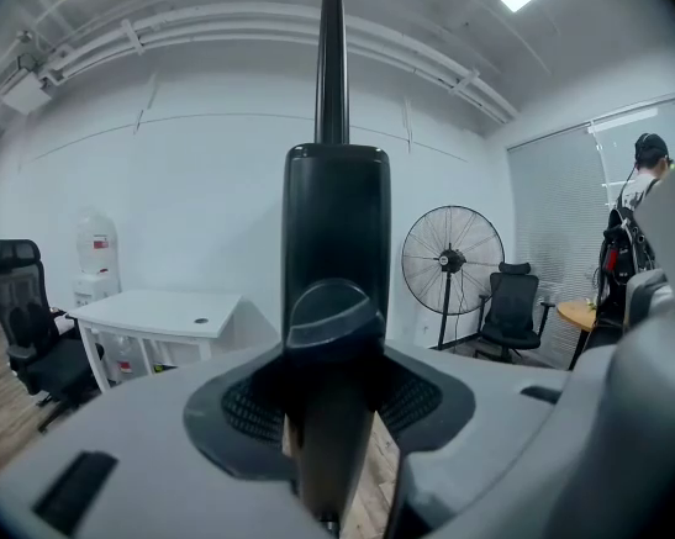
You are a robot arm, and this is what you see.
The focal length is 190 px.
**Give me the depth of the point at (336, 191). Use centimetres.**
Approx. 7.7 centimetres

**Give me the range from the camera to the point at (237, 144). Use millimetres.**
Approx. 1137 millimetres

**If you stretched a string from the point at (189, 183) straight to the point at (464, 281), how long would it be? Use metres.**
Approx. 2.253 metres

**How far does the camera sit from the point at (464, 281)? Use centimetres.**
Approx. 131.5 centimetres

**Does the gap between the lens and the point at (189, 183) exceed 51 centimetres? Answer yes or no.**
Yes

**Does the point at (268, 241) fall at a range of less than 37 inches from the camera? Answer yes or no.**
No

